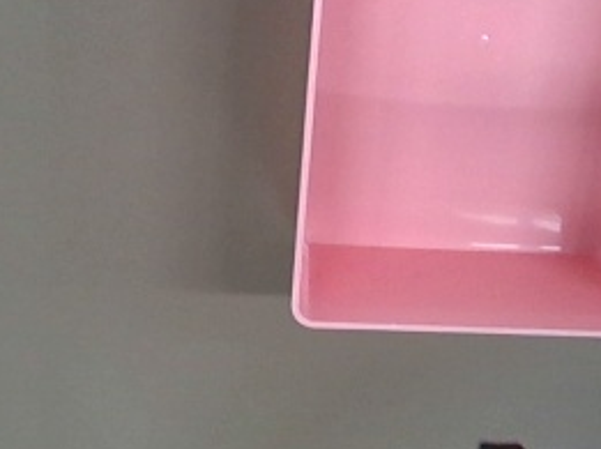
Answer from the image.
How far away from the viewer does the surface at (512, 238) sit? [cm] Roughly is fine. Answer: Estimated at 64 cm.
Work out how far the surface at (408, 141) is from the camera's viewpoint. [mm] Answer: Close to 605 mm.
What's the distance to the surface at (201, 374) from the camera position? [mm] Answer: Depth: 666 mm.
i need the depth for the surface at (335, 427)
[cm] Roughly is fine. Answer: About 69 cm.
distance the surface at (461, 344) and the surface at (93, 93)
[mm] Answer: Just about 321 mm.
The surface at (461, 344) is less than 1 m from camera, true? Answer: yes
